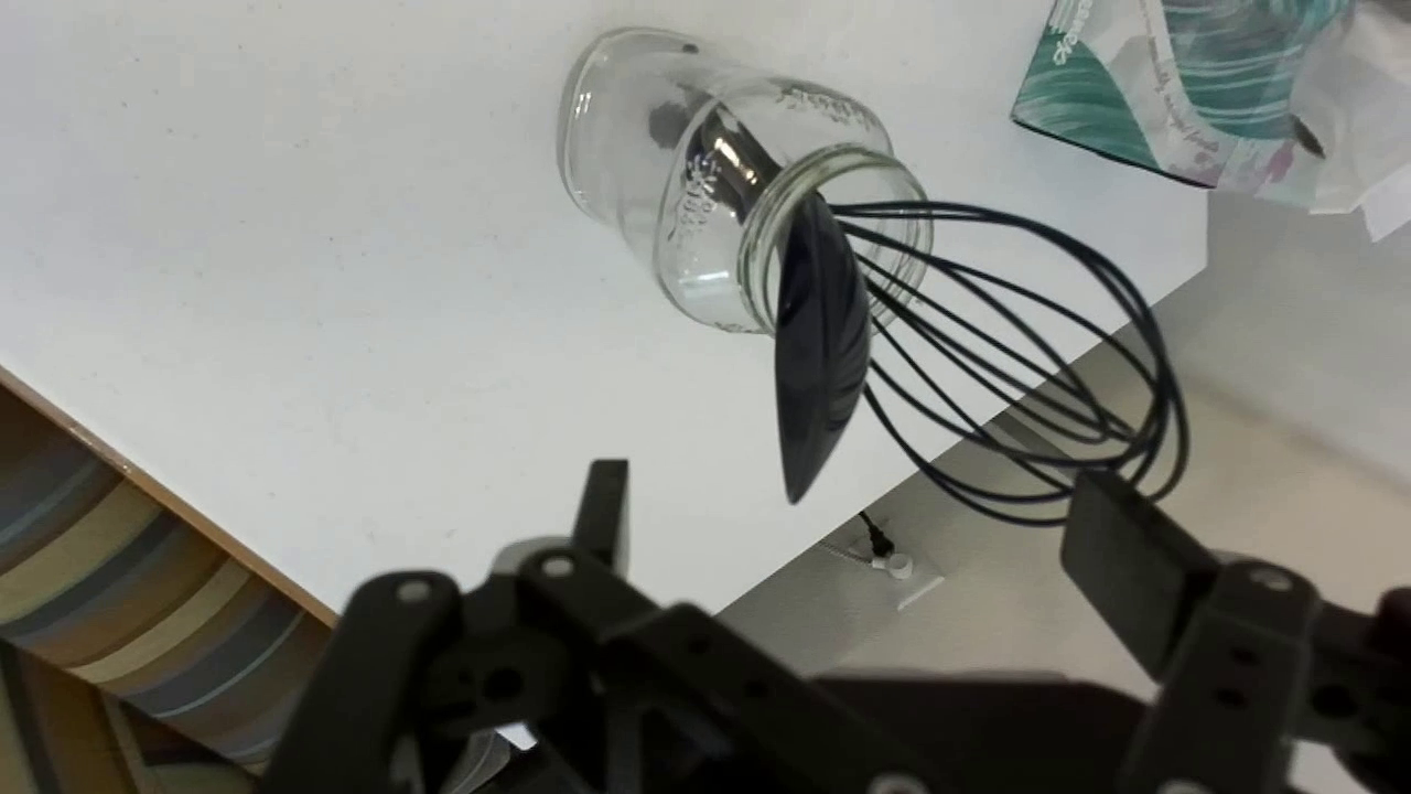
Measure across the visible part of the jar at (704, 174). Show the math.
True span ~ 8.7 cm
Edge pixels: (629, 247), (800, 81)
Apparent span = sqrt((800 - 629)**2 + (247 - 81)**2) = 238 px
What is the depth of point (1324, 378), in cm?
85.7
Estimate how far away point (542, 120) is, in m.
0.356
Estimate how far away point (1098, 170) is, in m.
0.513
